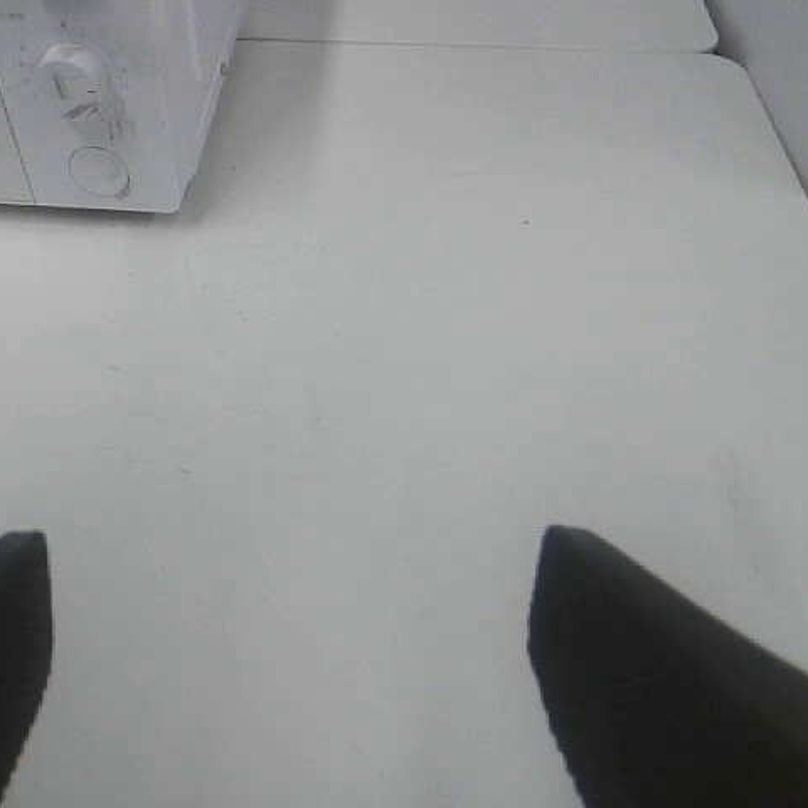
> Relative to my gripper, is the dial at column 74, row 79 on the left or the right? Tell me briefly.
Confirmed: left.
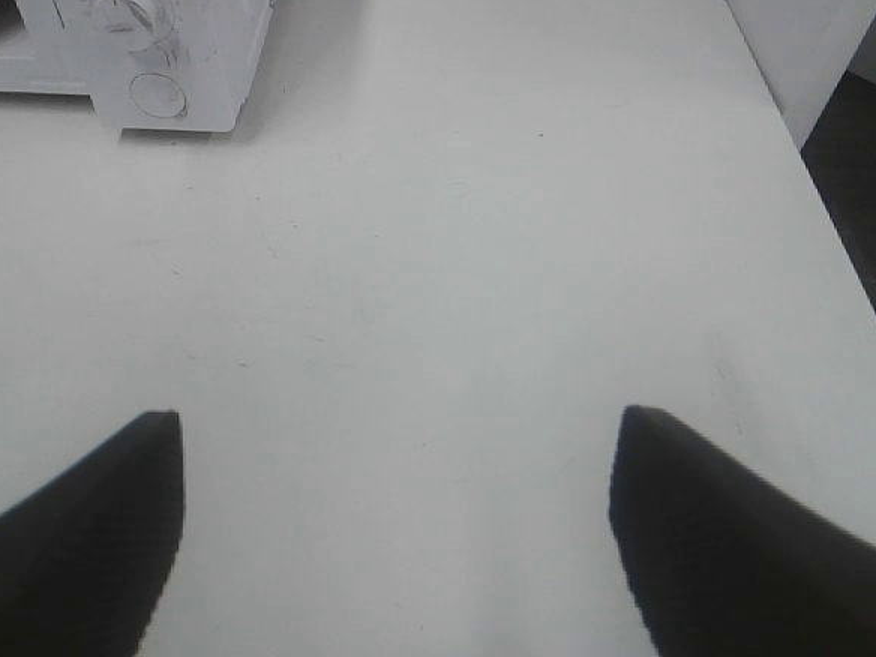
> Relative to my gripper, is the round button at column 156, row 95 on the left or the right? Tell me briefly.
Confirmed: left.
